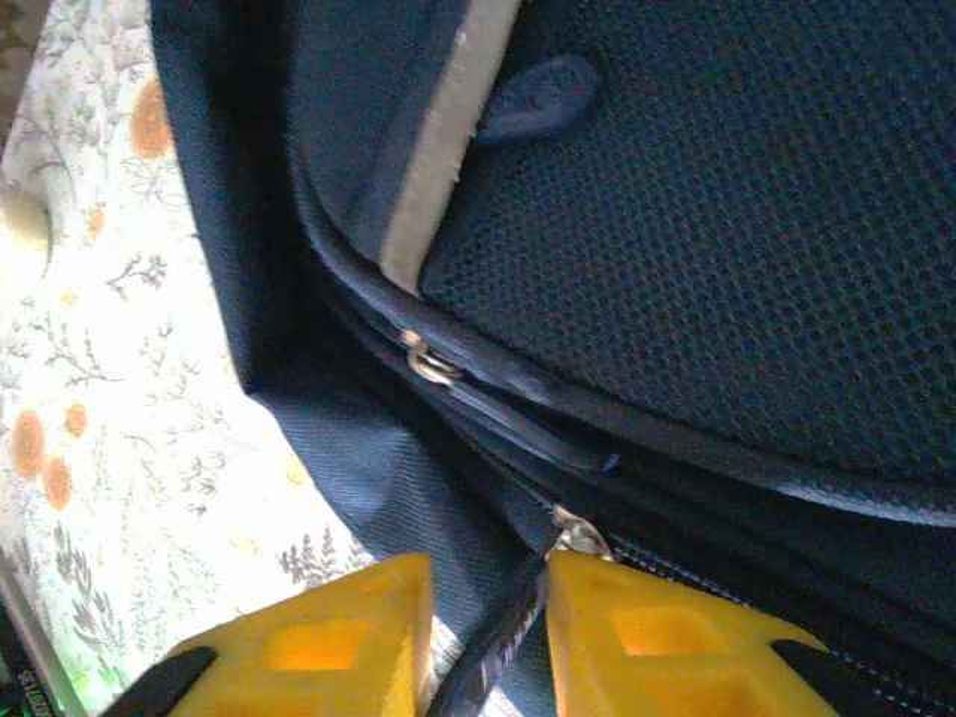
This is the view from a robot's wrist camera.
A card covers exactly one half of the image, right or left. Which half must it be if the part of the bag at (x=652, y=306) is showing?
Answer:
left
Of two statements, 'the bag at (x=652, y=306) is left of the centre' and 'the bag at (x=652, y=306) is right of the centre', which is true, the first or the second?
Answer:
the second
